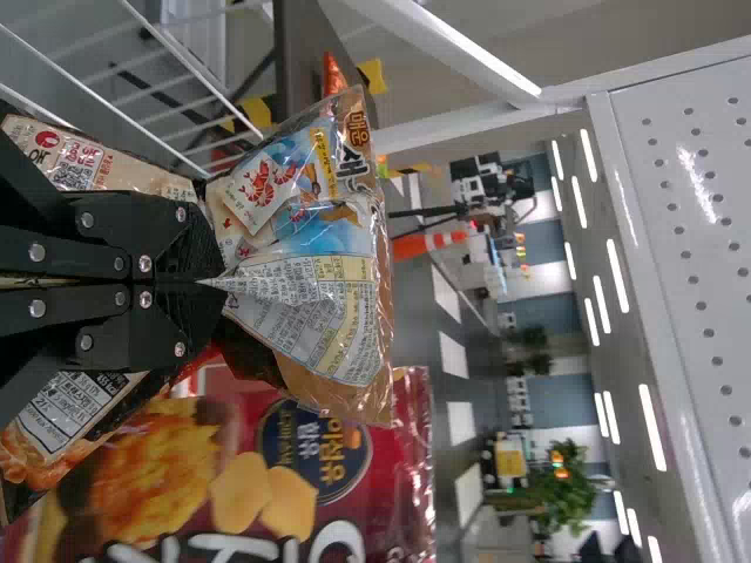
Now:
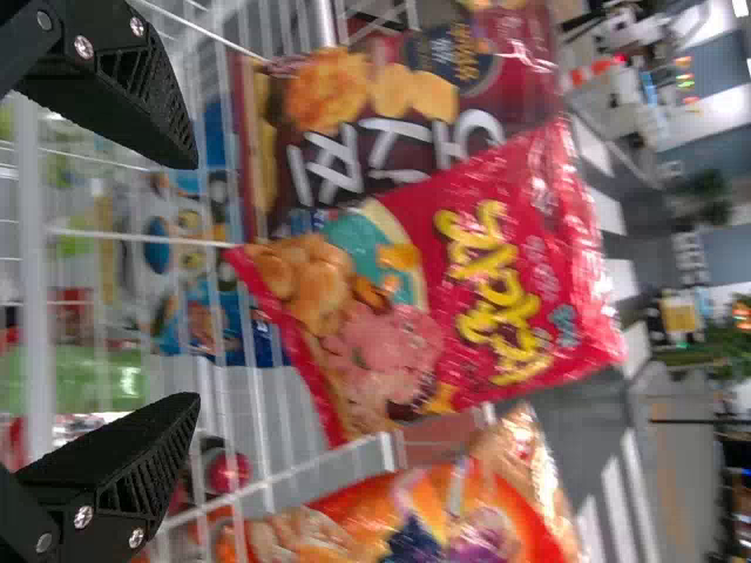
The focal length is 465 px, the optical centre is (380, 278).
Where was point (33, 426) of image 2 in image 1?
out of view
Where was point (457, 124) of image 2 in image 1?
[311, 543]
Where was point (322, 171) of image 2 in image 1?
out of view
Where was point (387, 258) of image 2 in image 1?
out of view
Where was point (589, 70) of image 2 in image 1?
[449, 237]
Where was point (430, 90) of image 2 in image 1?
[285, 495]
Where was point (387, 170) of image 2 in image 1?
out of view
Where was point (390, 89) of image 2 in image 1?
[237, 491]
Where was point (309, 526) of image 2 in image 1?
out of view
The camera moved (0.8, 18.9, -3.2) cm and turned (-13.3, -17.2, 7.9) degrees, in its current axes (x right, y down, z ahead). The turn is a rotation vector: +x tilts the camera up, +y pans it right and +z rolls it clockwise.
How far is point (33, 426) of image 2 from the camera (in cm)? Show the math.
Match in image 1: out of view, so can't triangulate
Depth by eye ≈ 21.5 cm
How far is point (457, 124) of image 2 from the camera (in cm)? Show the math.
Match in image 1: (311, 543)
Lens distortion: small
With the camera's turn undone = (311, 543) rotated by (13.3, 17.2, -7.9) degrees = (479, 413)
Shift in y = 413 − 124 = 289 px
Pixels from centre = 413 − 278 = 135 px
Depth = (focal length × move down − pixels from centre × move ahead) / shift = (465 × 18.9 − 135 × (-3.2)) / 289 = (8788.5 − (-432)) / 289 = 9220.5 / 289 = 31.9 cm
